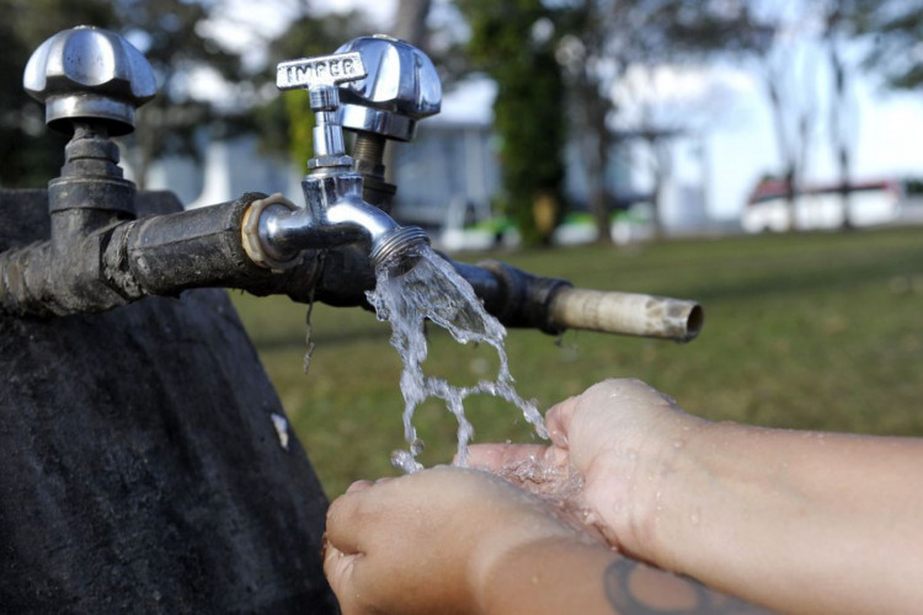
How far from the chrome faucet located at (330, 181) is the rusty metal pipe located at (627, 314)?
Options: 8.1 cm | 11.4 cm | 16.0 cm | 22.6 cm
22.6 cm
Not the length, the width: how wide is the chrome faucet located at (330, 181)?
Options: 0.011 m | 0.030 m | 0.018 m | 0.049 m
0.049 m
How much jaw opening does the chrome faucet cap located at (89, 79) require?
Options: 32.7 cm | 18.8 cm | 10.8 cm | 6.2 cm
6.2 cm
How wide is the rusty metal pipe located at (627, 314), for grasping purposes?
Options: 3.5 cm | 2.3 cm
2.3 cm
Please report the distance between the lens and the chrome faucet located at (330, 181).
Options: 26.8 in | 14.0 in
26.8 in
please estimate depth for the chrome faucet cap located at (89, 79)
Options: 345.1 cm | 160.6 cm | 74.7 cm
74.7 cm
